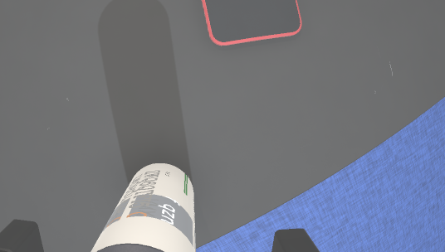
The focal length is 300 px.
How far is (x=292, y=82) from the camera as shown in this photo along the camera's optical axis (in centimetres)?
23.7

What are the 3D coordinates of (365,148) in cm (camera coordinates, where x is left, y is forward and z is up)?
(-13.3, 25.3, -2.0)

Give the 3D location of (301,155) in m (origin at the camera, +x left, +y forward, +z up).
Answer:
(-0.068, 0.247, -0.025)

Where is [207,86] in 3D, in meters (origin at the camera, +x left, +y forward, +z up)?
(0.012, 0.230, 0.031)

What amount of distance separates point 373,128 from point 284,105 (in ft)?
0.30

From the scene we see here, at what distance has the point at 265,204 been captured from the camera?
9.82 inches

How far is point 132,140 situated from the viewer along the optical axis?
22.9 cm

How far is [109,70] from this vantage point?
21.9 cm

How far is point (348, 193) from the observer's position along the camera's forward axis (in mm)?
932

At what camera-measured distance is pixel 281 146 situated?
0.24 metres

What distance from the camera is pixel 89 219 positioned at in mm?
234

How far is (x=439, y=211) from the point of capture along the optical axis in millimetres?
1006

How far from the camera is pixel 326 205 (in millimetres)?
928
